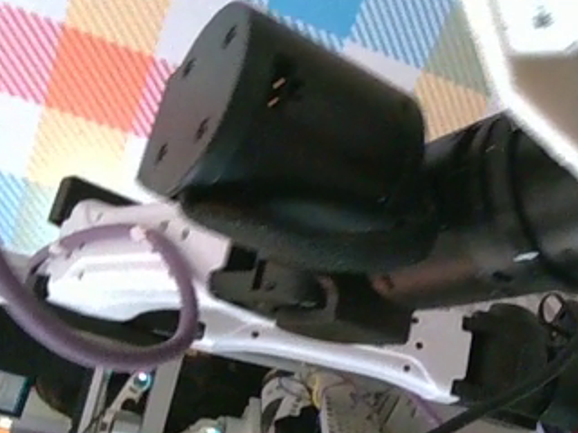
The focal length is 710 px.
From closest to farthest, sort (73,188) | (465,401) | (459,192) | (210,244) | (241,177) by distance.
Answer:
(241,177) < (459,192) < (210,244) < (73,188) < (465,401)

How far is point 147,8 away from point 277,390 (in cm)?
62.9

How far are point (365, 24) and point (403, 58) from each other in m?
0.05

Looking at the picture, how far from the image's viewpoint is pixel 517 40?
0.13 metres

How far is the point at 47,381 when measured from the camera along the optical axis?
970 mm

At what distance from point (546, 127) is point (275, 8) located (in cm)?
59.5

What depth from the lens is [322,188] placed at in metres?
0.18

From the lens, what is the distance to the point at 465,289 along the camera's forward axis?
0.21 meters

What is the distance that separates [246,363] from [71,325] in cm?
101.6

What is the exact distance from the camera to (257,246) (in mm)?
197

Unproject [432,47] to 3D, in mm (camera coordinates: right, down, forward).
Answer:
(150, -176, 730)

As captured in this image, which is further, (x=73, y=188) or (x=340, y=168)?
(x=73, y=188)

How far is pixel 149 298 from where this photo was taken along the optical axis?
1.269 feet

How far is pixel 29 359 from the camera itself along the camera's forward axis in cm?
96.2

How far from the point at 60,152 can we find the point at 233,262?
514mm

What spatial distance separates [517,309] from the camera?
520 millimetres

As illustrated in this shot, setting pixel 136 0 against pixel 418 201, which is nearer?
pixel 418 201

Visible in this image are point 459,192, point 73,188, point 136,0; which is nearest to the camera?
point 459,192

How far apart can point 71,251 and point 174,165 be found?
253mm

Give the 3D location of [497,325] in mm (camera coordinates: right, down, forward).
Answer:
(153, 80, 506)

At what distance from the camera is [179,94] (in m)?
0.21

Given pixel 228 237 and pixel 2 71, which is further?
pixel 2 71

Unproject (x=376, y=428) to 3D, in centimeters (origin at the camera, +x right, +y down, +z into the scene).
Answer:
(11.4, 27.5, 90.9)
